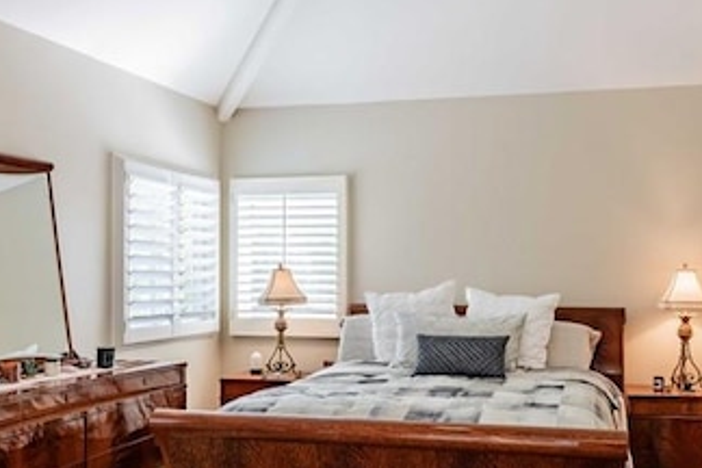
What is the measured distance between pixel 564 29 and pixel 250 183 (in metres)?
2.67

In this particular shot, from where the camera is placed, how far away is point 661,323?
16.7ft

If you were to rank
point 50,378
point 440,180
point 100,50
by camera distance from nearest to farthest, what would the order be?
1. point 50,378
2. point 100,50
3. point 440,180

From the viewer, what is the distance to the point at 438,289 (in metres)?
5.20

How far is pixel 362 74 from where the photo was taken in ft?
18.7

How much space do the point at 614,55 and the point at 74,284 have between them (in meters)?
3.77

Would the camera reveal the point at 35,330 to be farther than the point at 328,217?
No

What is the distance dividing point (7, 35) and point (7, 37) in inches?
0.5

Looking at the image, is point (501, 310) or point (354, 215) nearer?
point (501, 310)

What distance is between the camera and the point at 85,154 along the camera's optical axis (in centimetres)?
479

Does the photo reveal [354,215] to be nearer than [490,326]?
No

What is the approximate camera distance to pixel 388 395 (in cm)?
360

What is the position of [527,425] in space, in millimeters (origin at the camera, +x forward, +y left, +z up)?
(2991, -721, -782)

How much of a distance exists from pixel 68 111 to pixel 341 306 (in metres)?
2.32

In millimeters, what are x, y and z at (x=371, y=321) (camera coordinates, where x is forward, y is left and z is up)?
(5153, -150, -602)

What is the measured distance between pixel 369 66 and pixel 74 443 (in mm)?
3251

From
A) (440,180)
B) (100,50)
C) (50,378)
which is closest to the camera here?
(50,378)

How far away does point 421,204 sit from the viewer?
5.71m

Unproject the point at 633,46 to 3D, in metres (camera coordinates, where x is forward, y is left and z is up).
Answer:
(4.98, -1.91, 1.26)

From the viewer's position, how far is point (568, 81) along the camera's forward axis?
5.33 metres

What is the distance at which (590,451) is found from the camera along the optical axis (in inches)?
109

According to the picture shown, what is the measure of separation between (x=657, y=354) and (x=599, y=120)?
172 cm

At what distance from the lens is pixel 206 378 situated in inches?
234
